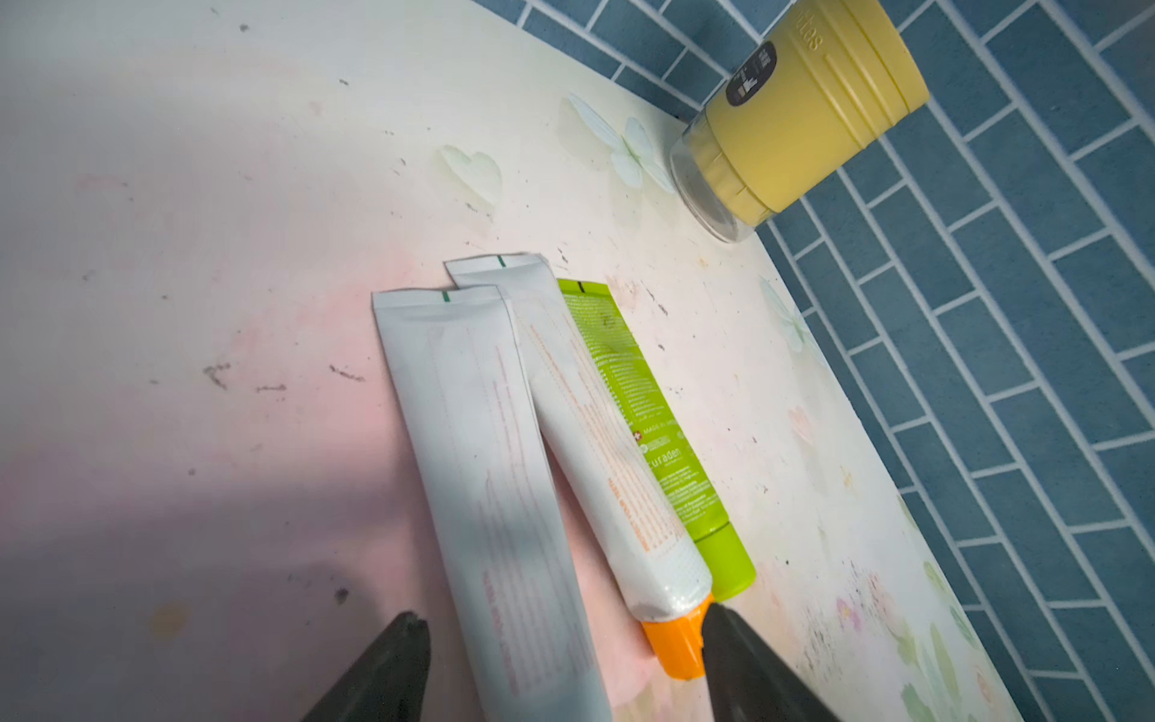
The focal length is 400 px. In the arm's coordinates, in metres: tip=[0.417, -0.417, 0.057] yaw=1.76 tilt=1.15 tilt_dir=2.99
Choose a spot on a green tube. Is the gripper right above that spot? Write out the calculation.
Green tube: at (639, 407)
Spot straight below the gripper: (502, 614)
Gap right in the image ≈ 0.060 m
Gap up in the image ≈ 0.080 m
Image right, in the arm's axes = (cos(yaw), sin(yaw)) = (cos(1.76), sin(1.76)) = (-0.188, 0.982)
Image up, in the arm's axes = (-sin(yaw), cos(yaw)) = (-0.982, -0.188)
Move = gap right × image right + gap up × image up = 0.060 × (-0.188, 0.982) + 0.080 × (-0.982, -0.188) = (-0.090, 0.044) m
Target = tip + move = (0.417, -0.417) + (-0.090, 0.044) = (0.327, -0.373) m
Length of the move = √((-0.090)² + 0.044²) = 0.100 m
Lined up (within 0.02 m)? 0.100 ≥ 0.02, so no
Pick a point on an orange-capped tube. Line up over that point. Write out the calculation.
Orange-capped tube: at (600, 449)
Spot straight below the gripper: (502, 614)
Gap right in the image ≈ 0.031 m
Gap up in the image ≈ 0.052 m
Image right, in the arm's axes = (cos(yaw), sin(yaw)) = (cos(1.76), sin(1.76)) = (-0.188, 0.982)
Image up, in the arm's axes = (-sin(yaw), cos(yaw)) = (-0.982, -0.188)
Move = gap right × image right + gap up × image up = 0.031 × (-0.188, 0.982) + 0.052 × (-0.982, -0.188) = (-0.057, 0.021) m
Target = tip + move = (0.417, -0.417) + (-0.057, 0.021) = (0.360, -0.396) m
Length of the move = √((-0.057)² + 0.021²) = 0.061 m
Already lined up (within 0.02 m)? 0.061 ≥ 0.02, so no
